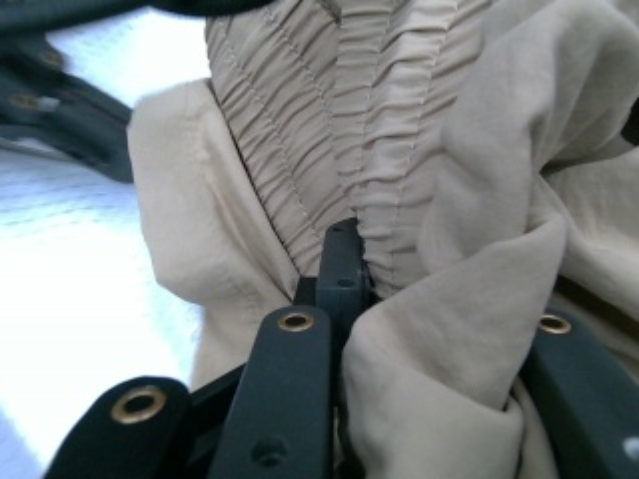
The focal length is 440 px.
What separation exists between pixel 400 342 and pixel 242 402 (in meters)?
0.025

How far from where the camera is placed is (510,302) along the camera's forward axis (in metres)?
0.063

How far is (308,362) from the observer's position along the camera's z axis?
65 mm

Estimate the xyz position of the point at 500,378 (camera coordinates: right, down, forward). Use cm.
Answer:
(2.7, 2.1, 6.2)

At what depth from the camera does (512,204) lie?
0.068 metres

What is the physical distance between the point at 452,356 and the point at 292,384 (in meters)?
0.024

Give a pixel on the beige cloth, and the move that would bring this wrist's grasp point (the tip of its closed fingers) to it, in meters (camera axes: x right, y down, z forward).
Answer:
[458,330], offset (0.002, 0.007, -0.046)

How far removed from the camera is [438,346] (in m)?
0.065

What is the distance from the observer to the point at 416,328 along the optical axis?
6.8 centimetres

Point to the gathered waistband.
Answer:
[338,110]

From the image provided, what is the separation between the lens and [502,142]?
0.068m

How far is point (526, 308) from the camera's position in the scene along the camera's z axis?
0.063m

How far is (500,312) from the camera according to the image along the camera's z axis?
0.207 feet

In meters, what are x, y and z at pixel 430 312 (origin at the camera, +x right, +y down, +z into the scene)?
(0.018, 0.011, 0.067)

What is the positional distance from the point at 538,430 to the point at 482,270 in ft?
0.081
